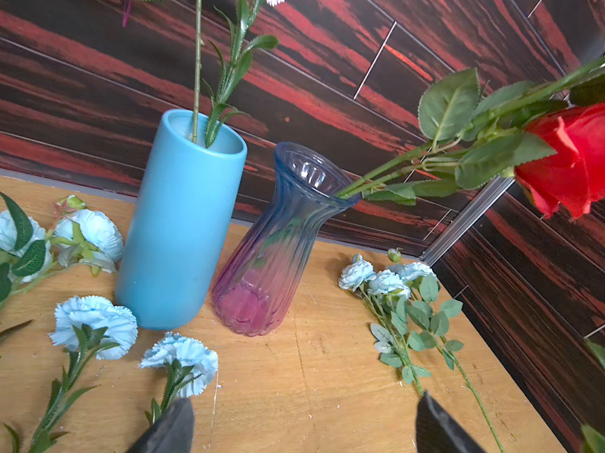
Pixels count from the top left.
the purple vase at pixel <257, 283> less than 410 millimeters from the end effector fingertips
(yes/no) Yes
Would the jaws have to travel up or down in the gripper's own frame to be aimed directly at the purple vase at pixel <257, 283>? Down
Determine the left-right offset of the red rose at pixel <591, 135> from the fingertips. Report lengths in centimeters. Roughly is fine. 16 centimeters to the right
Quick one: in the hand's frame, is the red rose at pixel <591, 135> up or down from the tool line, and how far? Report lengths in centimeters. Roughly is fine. 7 centimeters up
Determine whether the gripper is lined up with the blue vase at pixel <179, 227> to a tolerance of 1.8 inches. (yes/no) No
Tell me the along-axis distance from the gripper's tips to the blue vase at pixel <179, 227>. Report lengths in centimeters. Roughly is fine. 17 centimeters
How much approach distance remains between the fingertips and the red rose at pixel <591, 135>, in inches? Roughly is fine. 4 inches
